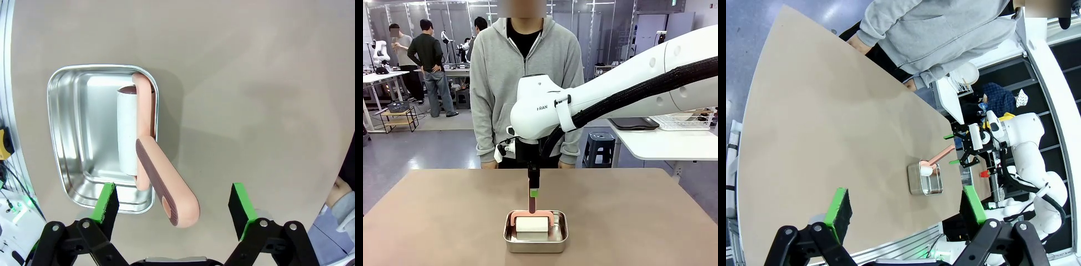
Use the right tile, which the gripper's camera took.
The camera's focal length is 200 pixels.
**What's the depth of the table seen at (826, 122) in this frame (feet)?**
1.4

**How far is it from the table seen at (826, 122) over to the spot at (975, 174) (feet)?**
6.7

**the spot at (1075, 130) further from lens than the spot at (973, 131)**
Yep

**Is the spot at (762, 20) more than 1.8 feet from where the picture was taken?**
Yep

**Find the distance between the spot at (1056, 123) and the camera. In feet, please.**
11.6

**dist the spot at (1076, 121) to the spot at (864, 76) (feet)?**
14.9

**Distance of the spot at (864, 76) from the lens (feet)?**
2.0

